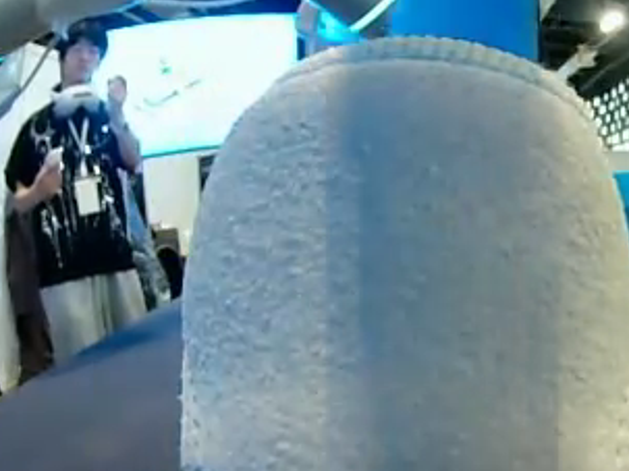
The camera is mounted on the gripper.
Query: depth check: the point at (194, 106) vs the point at (275, 430), which is farther
(A) the point at (194, 106)
(B) the point at (275, 430)
Result: A
Query: The point at (621, 50) farther than the point at (528, 424) by?
(A) 1119.4 centimetres
(B) 566.9 centimetres
Result: B
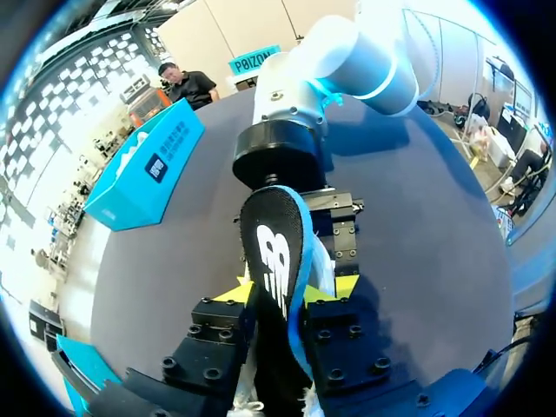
Query: depth check: the point at (409, 329) vs the point at (404, 266), which is farther
(A) the point at (404, 266)
(B) the point at (409, 329)
Result: A
Query: The point at (145, 151) farther than the point at (342, 82) by?
(A) 13.8 centimetres
(B) 20.1 centimetres
(C) 9.5 centimetres
Result: A
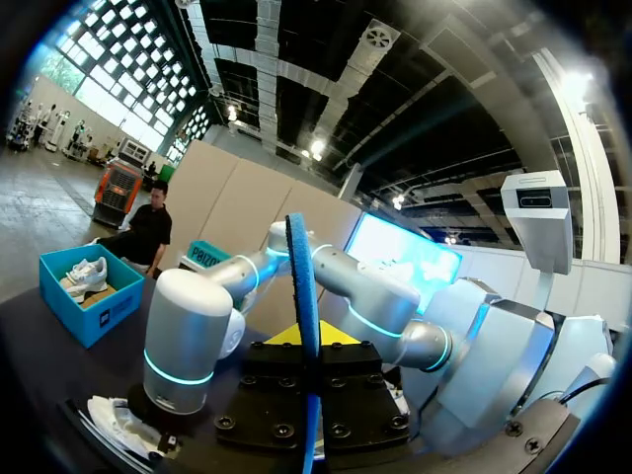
Query: depth check: the point at (222, 129) vs the point at (326, 210), which is farther
(A) the point at (326, 210)
(B) the point at (222, 129)
Result: B
Query: The point at (284, 71) farther than the point at (373, 240) by?
(A) 92.6 centimetres
(B) 189.7 centimetres
Result: B
